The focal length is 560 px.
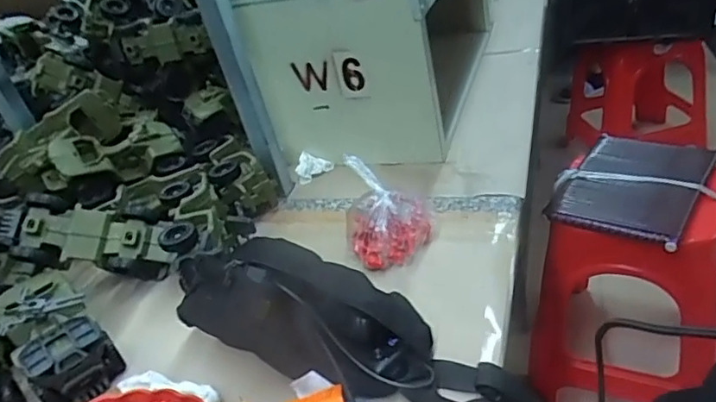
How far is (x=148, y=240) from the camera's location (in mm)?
693

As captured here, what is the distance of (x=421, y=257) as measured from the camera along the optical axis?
2.140ft

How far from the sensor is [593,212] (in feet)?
3.299

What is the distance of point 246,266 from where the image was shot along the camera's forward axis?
0.514 m

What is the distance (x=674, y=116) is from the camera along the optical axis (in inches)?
87.56

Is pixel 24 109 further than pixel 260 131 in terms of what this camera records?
Yes

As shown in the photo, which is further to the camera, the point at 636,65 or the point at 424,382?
the point at 636,65

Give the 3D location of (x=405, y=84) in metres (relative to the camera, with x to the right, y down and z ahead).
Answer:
(0.069, -0.168, 0.809)

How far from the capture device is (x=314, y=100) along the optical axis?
87.0cm

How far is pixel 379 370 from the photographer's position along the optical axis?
0.486 m

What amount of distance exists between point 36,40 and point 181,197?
567 mm

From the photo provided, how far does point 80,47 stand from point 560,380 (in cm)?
117.0

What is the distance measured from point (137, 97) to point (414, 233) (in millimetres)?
635

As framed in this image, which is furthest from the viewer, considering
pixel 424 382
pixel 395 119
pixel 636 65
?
pixel 636 65

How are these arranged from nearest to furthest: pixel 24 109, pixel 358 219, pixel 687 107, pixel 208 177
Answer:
pixel 358 219 → pixel 208 177 → pixel 24 109 → pixel 687 107

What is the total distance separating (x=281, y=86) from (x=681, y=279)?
803 millimetres

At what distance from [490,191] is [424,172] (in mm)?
135

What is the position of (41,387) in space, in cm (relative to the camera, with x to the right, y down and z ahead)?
(-30.2, 17.9, 54.1)

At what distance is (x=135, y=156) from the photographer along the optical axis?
33.40 inches

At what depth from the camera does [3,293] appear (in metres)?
0.649

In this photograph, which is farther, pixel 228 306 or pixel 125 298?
pixel 125 298

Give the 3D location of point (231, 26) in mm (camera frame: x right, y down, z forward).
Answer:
(-168, -232, 752)

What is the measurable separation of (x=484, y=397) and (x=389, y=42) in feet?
1.688
